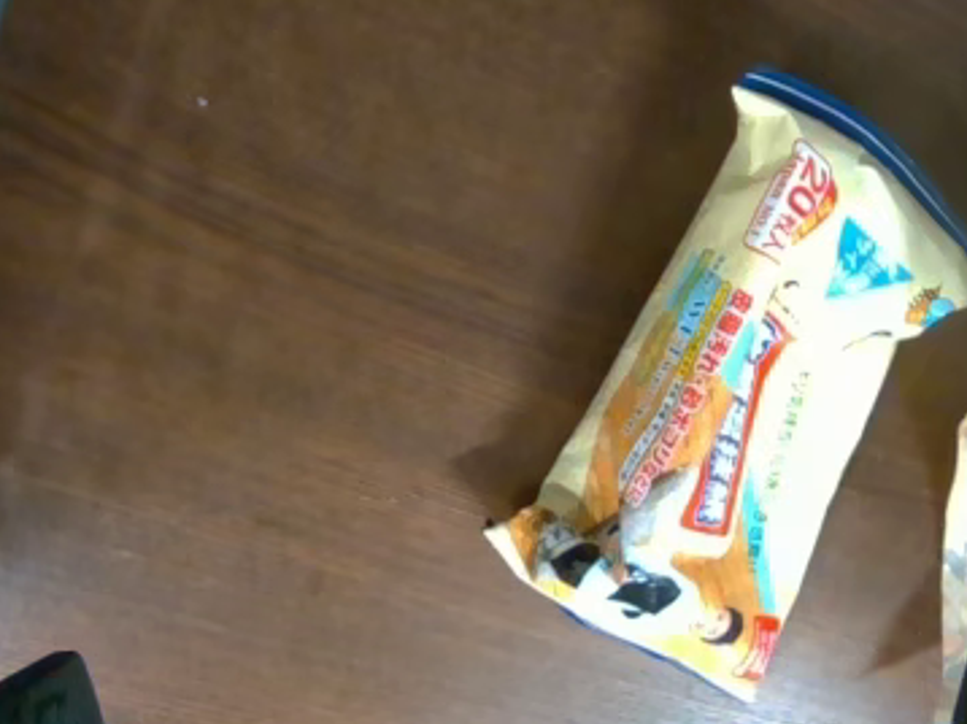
[request] For the next grasp on the orange-and-yellow packet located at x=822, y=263, shift left or shift right?
[reply] Going by the photo, right.
[request] Would a 500 mm advance of the TCP along its approach vector fall short of the orange-and-yellow packet? (Y/N)
[reply] N
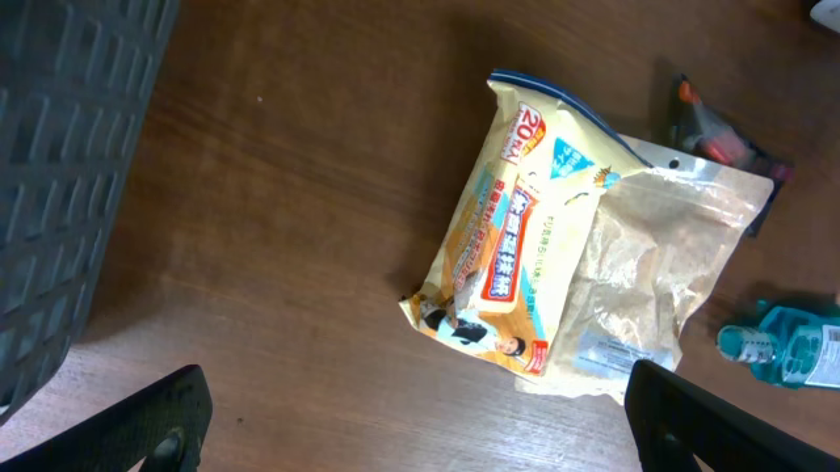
[request] For the next grasp on the blue bottle, shift left or shift right?
[reply] Going by the photo, right.
